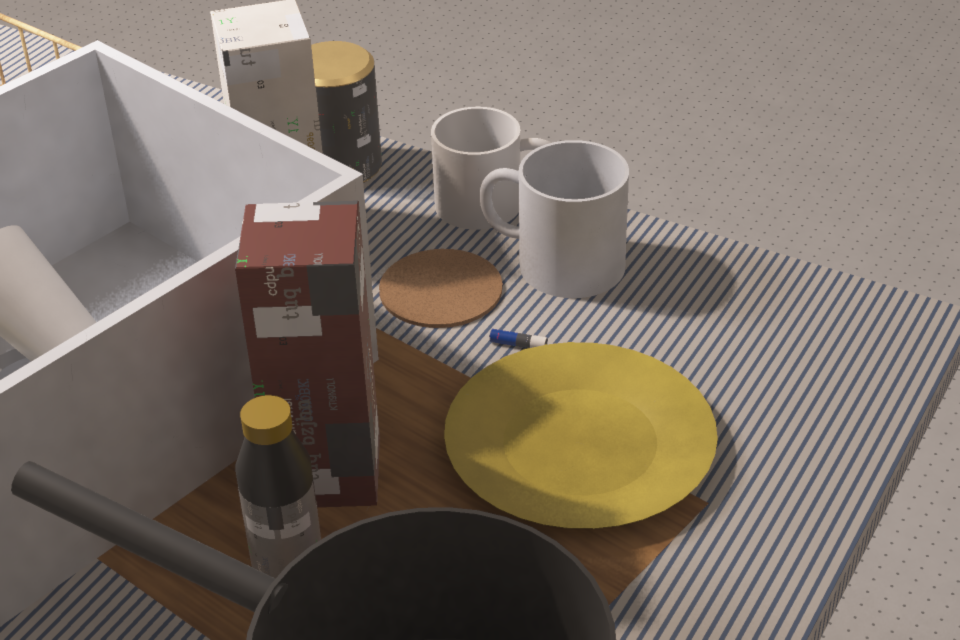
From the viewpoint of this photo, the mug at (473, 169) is 1.305 meters away.
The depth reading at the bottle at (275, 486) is 0.964 meters.
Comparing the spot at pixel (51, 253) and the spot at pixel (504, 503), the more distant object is the spot at pixel (51, 253).
